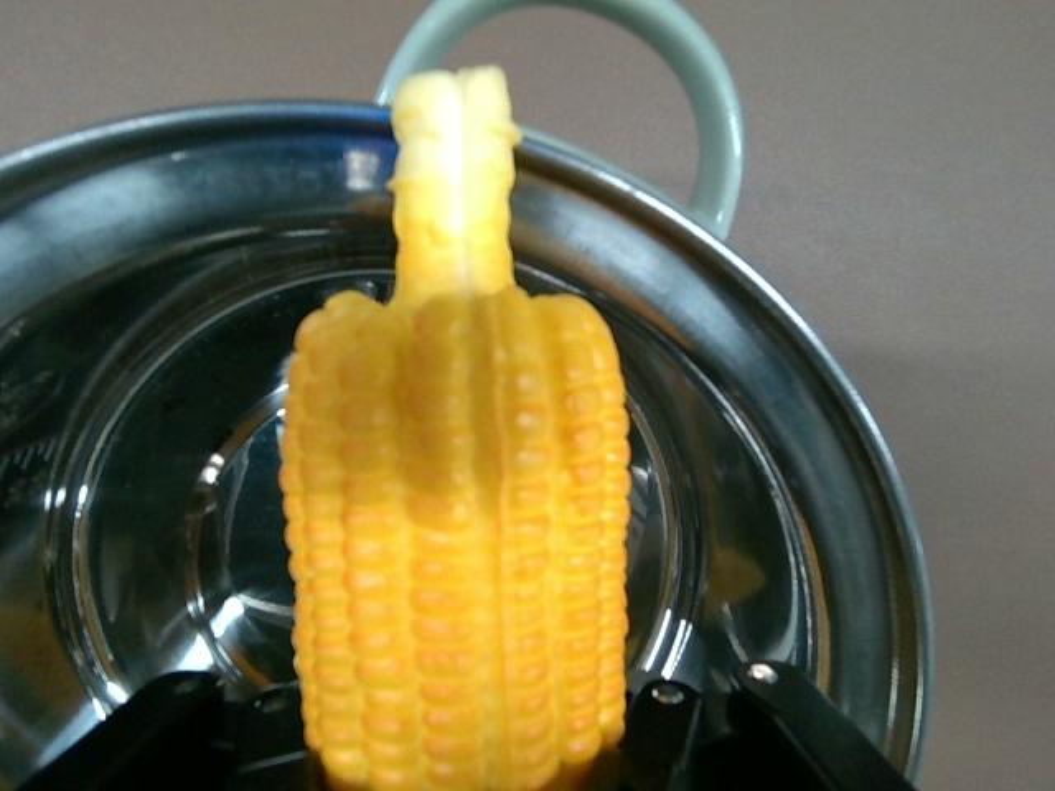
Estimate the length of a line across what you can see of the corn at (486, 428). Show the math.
Physical size ≈ 5.1 cm
Edge pixels: (286, 428), (627, 428)
Size in pixels = 627 − 286 = 341 px
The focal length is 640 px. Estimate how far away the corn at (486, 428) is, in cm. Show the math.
Distance from the camera = focal length × physical size / size in pixels = 640 × 5.1 / 341 = 9.6 cm
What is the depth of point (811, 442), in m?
0.130
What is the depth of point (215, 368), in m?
0.189
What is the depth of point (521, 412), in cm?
9.1
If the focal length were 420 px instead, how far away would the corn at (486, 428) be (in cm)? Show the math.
Distance from the camera = focal length × physical size / size in pixels = 420 × 5.1 / 341 = 6.3 cm
